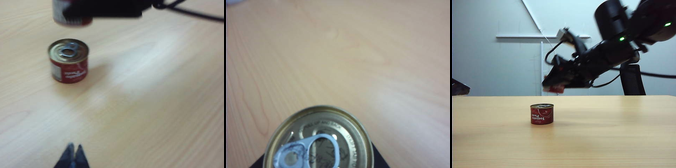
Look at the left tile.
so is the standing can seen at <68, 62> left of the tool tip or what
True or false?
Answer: True.
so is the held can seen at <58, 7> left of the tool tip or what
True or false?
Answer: True.
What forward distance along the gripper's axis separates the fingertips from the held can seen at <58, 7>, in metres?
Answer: Roughly 0.172 m.
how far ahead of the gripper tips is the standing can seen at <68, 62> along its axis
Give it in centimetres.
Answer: Roughly 14.9 cm.
